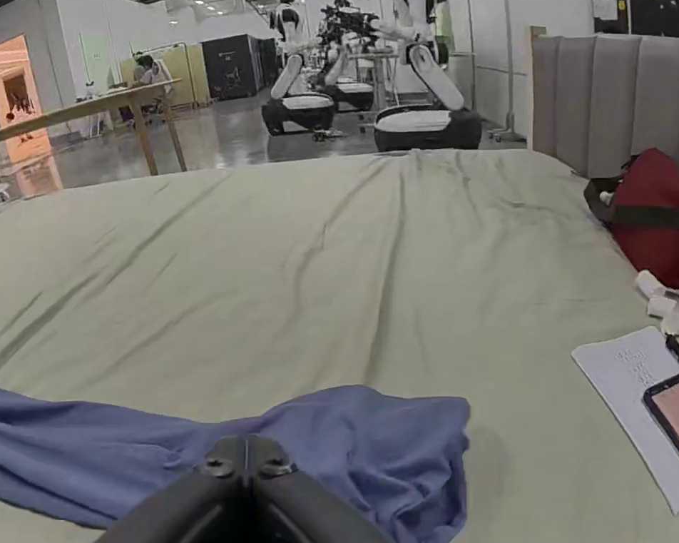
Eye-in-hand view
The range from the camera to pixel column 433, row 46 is 2.343 m.
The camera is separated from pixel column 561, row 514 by 0.255 m.
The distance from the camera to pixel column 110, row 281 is 0.580 m.
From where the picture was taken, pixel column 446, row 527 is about 0.249 m away.
